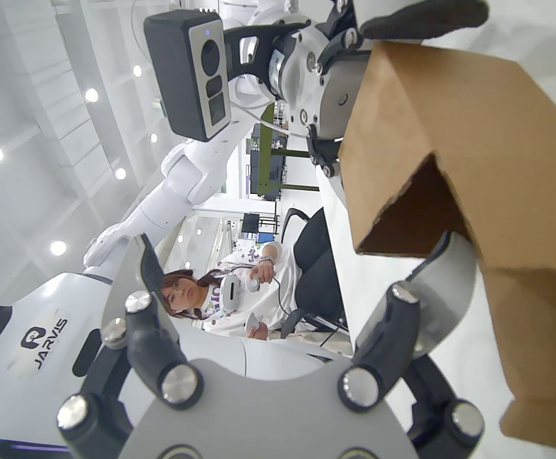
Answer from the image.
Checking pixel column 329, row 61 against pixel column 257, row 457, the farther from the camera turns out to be pixel column 329, row 61.
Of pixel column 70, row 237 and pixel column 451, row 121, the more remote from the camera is pixel column 70, row 237.
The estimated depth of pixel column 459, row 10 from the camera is 83 mm.
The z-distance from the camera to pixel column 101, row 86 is 4035 mm.
